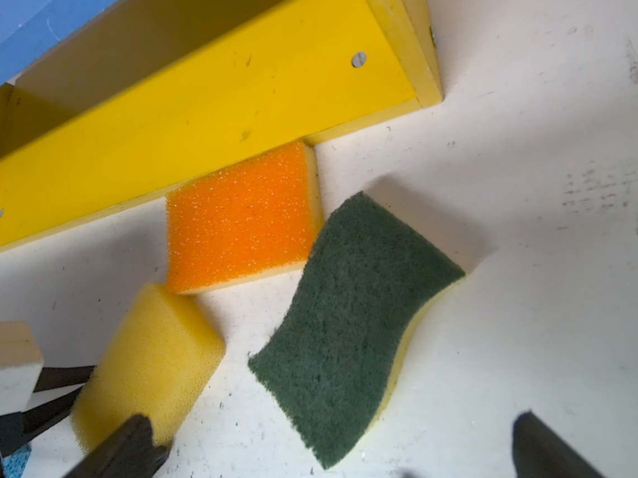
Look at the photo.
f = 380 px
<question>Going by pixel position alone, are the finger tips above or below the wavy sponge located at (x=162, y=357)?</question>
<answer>Below</answer>
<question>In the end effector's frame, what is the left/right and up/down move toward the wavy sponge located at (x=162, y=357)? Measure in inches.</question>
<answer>Left: 4.3 in and down: 3.6 in</answer>
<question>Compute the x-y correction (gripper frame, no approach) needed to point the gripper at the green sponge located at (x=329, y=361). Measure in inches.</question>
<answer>Left: 0.1 in and down: 2.1 in</answer>
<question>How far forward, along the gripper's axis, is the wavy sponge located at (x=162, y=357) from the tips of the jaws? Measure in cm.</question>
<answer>11.3 cm</answer>
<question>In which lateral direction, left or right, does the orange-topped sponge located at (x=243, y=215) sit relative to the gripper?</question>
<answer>Left</answer>
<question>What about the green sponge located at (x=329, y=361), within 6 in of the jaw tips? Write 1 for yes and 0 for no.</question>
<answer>1</answer>
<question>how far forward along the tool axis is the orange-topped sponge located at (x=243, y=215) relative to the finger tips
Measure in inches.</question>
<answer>5.9 in</answer>
